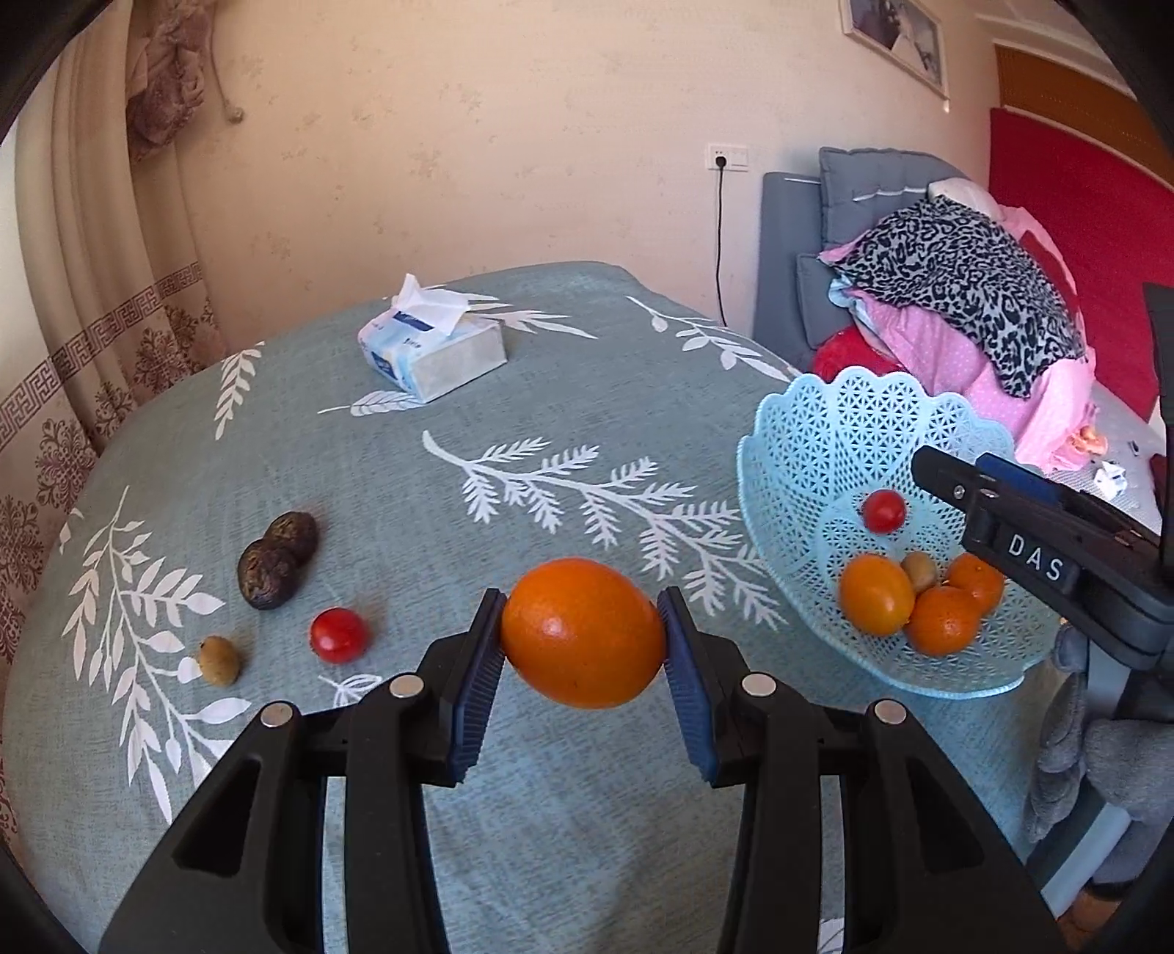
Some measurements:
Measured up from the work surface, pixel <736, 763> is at 0.12 metres.
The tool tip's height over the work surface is 0.08 metres.
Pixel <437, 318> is 0.05 metres above the work surface.
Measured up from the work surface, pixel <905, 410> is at 0.05 metres.
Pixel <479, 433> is 0.00 metres above the work surface.
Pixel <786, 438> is 0.04 metres above the work surface.
